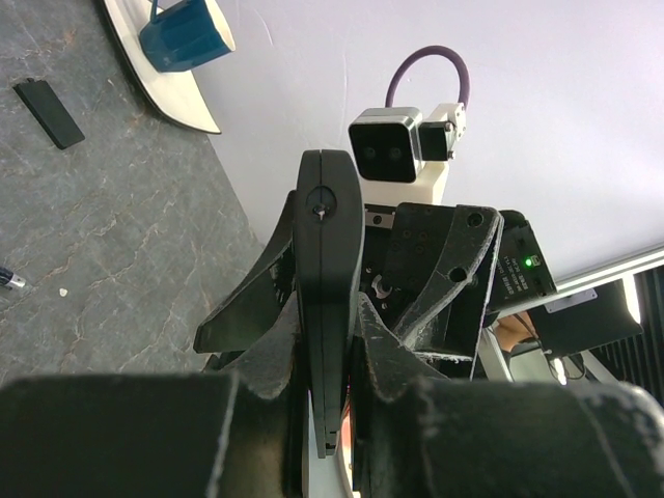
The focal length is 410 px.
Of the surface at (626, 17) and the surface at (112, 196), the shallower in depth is the surface at (112, 196).
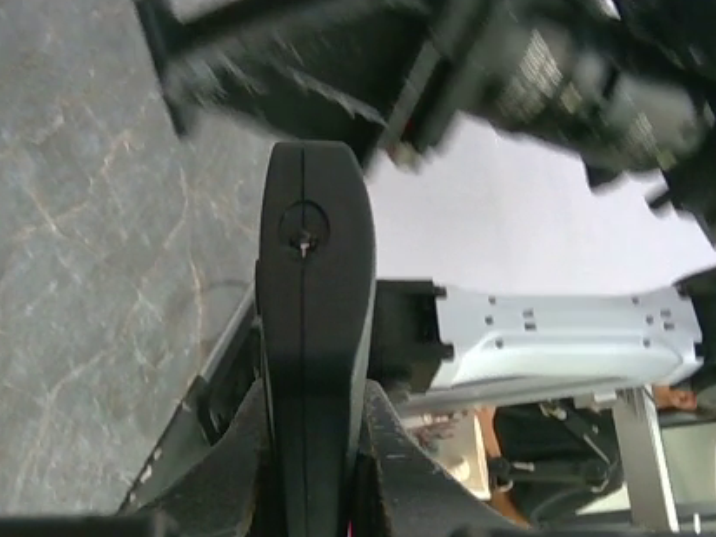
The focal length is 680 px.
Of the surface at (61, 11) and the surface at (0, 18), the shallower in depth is the surface at (0, 18).
